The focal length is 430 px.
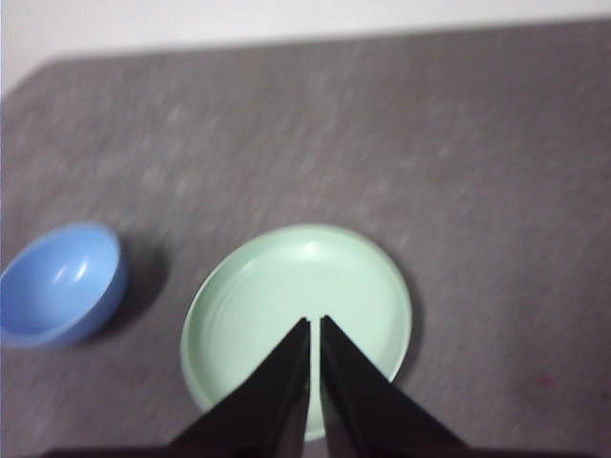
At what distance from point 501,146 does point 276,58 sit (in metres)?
0.400

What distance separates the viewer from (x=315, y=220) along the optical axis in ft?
1.553

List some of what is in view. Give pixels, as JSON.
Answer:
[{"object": "plate", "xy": [296, 316]}]

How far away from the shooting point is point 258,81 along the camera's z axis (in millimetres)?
678

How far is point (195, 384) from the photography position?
358 millimetres

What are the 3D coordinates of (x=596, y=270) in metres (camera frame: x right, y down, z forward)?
(0.243, 0.037, 0.371)

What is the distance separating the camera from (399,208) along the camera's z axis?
0.460 meters

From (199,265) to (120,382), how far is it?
13.3 centimetres

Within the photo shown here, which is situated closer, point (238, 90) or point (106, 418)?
point (106, 418)

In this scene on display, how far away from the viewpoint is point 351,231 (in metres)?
0.454

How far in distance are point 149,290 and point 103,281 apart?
4.9 centimetres

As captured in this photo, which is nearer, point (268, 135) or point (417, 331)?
point (417, 331)

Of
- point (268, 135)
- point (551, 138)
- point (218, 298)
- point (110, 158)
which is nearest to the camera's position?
point (218, 298)

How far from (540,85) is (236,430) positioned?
0.586 metres

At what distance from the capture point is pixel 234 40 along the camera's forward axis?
2.545 ft

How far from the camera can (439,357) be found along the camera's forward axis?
0.351 m

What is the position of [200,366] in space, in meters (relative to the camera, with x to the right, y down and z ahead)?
(-0.097, 0.121, 0.375)

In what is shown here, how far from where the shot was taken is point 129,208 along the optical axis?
55.0 cm
